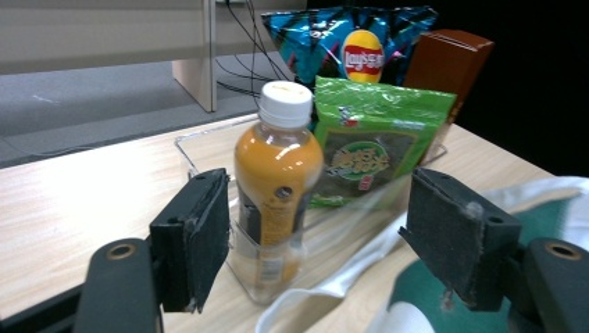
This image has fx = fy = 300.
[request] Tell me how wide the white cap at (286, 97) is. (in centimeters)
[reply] About 3.0 centimeters
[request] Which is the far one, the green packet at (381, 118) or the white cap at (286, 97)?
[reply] The green packet
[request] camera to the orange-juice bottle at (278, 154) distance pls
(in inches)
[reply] About 7.1 inches
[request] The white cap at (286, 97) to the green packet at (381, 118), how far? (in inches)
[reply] About 4.3 inches
